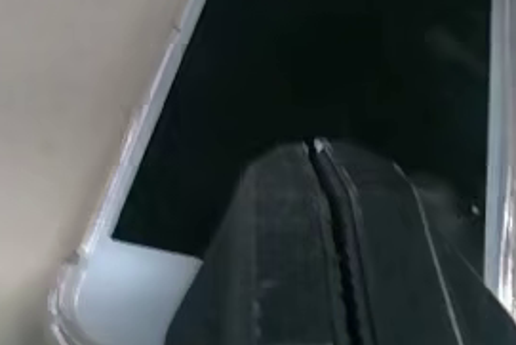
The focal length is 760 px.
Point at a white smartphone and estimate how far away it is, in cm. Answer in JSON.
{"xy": [332, 21], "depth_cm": 12.9}
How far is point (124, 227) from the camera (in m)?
0.105
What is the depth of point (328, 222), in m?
0.077
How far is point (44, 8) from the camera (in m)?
0.134
